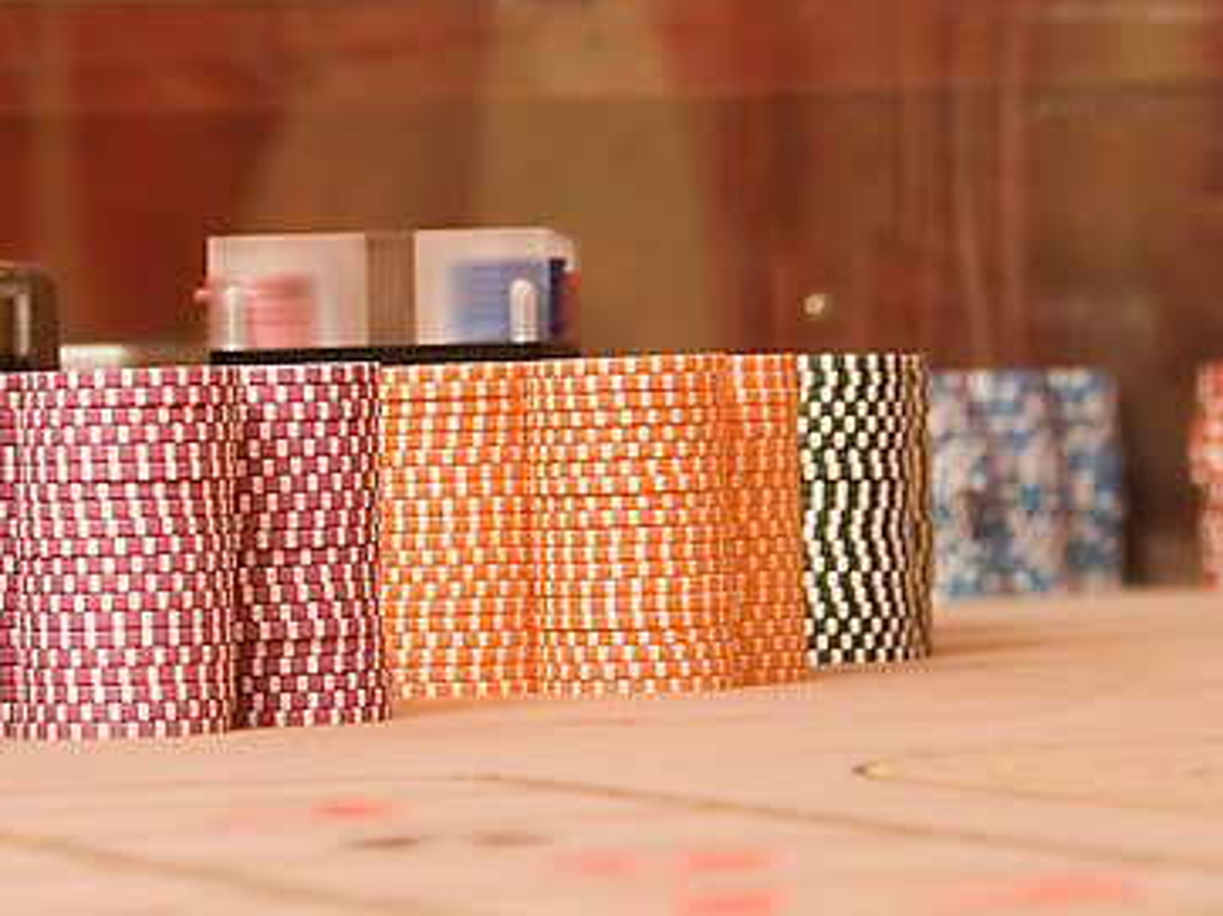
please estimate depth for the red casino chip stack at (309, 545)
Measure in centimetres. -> Around 116.6 centimetres.
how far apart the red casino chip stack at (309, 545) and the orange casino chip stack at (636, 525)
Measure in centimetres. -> 10.6 centimetres or so.
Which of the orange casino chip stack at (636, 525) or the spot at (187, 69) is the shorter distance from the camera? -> That would be the orange casino chip stack at (636, 525).
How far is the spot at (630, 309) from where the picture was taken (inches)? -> It's about 69.6 inches away.
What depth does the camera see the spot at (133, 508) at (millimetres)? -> I'd say 1136 millimetres.
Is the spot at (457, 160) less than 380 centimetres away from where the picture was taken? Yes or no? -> Yes
